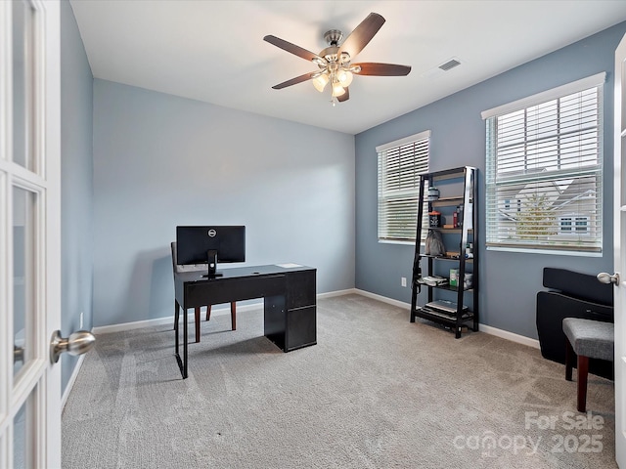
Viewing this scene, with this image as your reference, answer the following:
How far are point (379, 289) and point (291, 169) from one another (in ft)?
7.20

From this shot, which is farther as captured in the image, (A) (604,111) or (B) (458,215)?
(B) (458,215)

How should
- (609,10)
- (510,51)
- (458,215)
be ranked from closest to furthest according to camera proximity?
(609,10)
(510,51)
(458,215)

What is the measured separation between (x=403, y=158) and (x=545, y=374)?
9.48ft

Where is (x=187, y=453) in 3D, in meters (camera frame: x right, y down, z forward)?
(-0.63, 1.11, 1.54)

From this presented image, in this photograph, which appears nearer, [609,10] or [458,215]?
[609,10]

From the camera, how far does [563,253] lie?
2.62m

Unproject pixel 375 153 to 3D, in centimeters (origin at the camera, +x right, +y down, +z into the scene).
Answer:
(95, -123, 466)

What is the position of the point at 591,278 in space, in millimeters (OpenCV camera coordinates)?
(2156, 345, 2365)

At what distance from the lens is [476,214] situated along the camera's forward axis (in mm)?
3234

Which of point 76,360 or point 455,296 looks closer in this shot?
point 76,360

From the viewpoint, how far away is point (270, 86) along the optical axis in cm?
333

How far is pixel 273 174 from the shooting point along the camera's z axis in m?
4.24

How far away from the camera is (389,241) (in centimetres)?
439

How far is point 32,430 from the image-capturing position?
1.87 feet

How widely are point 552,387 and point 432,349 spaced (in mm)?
879

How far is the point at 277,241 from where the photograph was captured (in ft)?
14.0

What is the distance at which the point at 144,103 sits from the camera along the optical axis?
339cm

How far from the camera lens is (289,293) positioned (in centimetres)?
276

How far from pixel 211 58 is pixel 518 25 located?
2.53 metres

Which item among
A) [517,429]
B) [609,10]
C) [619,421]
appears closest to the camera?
[619,421]

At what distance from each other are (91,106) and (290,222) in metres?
2.58

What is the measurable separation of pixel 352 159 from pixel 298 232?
157cm
